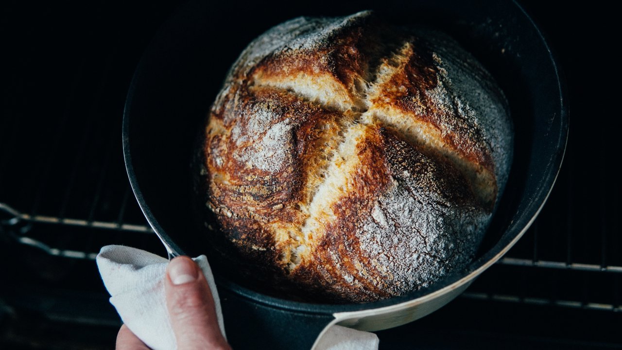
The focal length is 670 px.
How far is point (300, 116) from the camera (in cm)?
43.3
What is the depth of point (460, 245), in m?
0.44
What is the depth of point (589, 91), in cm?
56.8
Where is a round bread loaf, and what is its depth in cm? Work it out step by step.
Pixel: (355, 155)
Edges: (206, 155), (510, 158)
Apparent span = sqrt((510 - 206)**2 + (158 - 155)**2) = 304 px
True span ~ 20.0 cm
Distance from the camera = focal length * true span / apparent span = 670 * 20.0 / 304 = 44.1 cm
